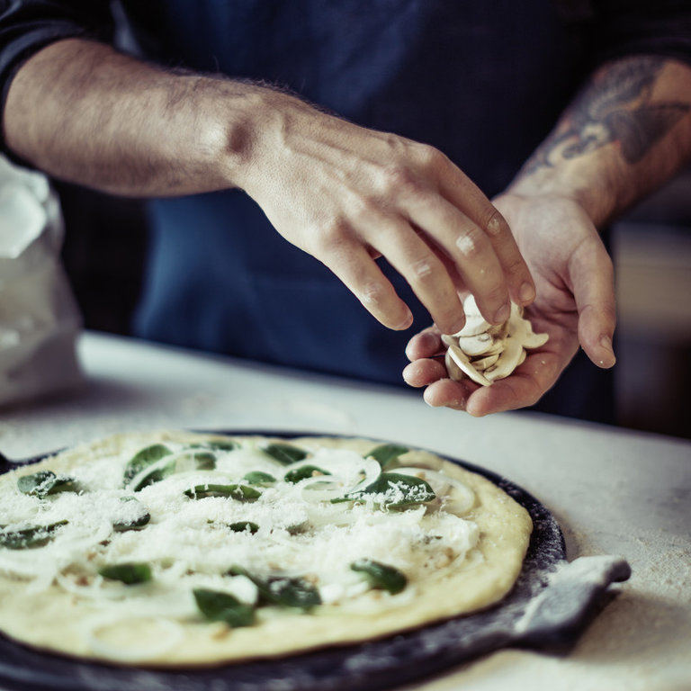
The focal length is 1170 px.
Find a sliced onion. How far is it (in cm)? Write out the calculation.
Location: (137, 649)
Opposite edges: (84, 638), (183, 636)
Span in pixels = sqrt((183 - 84)^2 + (638 - 636)^2) = 99 px
Actual span ≈ 5.5 cm
Distance = focal length * actual span / span in pixels = 1170 * 5.5 / 99 = 65.0 cm
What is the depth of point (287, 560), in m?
0.726
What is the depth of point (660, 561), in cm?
77.1
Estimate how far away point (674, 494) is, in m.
0.881
